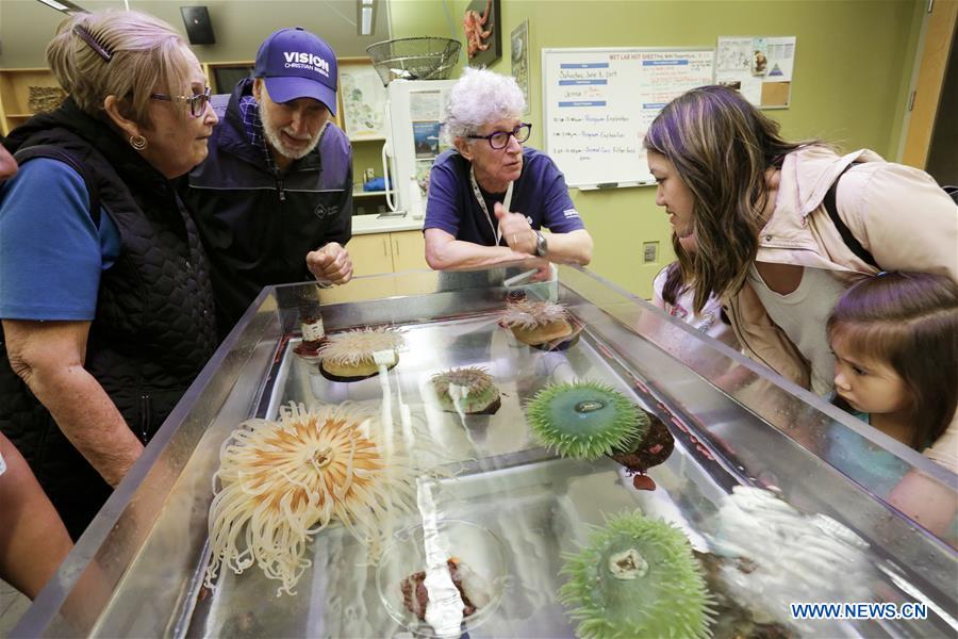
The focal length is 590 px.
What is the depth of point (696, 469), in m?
1.017
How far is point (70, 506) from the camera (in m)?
1.200
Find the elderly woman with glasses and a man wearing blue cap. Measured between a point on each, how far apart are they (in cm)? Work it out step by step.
Elderly woman with glasses: at (496, 186), depth ≈ 190.0 cm
Man wearing blue cap: at (275, 178), depth ≈ 171.0 cm
Gap across the image ≈ 64.3 cm
Depth gap = 190.0 − 171.0 = 19.0 cm
Total distance = √(gap across the image² + depth gap²) = √(64.3² + 19.0²) = 67.0 cm
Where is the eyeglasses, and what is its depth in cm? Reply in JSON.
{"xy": [505, 135], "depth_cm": 176.0}
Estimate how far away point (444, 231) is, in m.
1.884
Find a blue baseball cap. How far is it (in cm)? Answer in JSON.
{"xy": [298, 67], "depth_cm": 154.9}
